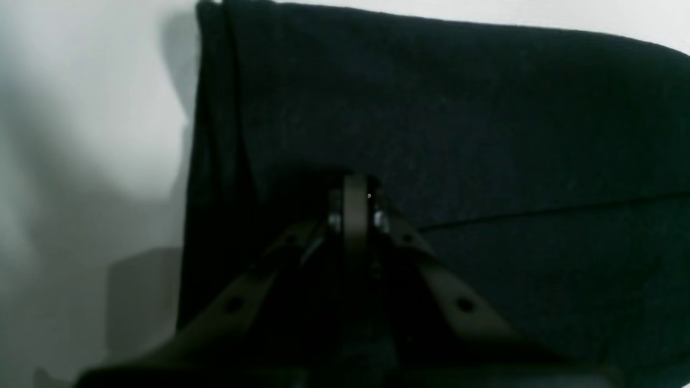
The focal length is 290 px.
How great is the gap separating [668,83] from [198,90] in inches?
8.87

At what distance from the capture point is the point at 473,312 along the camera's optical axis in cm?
6.1

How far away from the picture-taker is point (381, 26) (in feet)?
0.425

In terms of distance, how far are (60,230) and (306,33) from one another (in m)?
0.137

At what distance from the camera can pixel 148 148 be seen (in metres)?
0.125

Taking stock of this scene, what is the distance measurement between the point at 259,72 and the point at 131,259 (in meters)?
0.098

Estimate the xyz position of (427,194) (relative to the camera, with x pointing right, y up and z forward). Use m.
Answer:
(0.034, 0.001, 0.131)

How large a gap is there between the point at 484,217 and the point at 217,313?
0.118 metres

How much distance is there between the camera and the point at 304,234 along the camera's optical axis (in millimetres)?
90

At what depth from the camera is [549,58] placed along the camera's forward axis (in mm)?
140

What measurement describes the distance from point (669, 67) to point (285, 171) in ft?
0.640

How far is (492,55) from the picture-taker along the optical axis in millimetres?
137

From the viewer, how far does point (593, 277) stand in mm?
144

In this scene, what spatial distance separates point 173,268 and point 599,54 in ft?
0.736

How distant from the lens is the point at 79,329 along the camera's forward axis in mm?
126

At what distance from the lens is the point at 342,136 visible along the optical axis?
4.94 inches

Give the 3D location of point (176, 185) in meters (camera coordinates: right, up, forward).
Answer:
(-0.076, 0.005, 0.126)

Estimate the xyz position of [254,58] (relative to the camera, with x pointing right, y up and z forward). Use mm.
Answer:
(-41, 59, 125)
